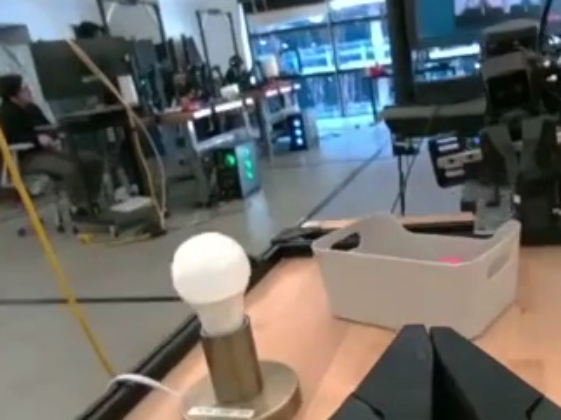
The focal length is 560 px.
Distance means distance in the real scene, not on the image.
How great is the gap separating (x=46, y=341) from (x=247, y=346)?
261.3 centimetres

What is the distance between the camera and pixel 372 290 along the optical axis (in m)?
0.559

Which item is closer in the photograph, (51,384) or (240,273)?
(240,273)

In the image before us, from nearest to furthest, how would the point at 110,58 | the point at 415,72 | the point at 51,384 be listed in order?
1. the point at 415,72
2. the point at 51,384
3. the point at 110,58

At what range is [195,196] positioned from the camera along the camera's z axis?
469.7cm

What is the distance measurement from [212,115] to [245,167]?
1.755ft

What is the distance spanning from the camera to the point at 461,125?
113.4 cm

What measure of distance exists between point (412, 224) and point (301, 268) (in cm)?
18.4

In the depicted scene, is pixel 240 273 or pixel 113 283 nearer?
pixel 240 273

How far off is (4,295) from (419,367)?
3856mm

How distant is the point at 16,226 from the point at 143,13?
218.6 cm

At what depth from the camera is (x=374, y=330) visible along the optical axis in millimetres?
570

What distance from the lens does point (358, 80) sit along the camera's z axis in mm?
5059

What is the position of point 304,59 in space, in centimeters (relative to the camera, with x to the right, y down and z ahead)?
(23.8, -132.9, 511.4)

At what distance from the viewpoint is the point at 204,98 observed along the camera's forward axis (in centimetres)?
494.4

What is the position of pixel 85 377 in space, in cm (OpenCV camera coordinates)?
(-75.8, 66.8, 233.5)

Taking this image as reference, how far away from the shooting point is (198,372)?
1.826ft

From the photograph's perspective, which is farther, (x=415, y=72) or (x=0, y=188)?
(x=0, y=188)

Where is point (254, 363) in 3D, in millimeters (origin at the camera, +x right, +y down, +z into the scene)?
(-20, 126, 461)

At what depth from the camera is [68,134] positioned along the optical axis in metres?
4.088

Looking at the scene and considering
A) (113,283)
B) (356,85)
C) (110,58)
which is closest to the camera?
(113,283)

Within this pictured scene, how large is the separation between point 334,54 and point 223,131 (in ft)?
3.900

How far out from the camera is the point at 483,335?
0.513 metres
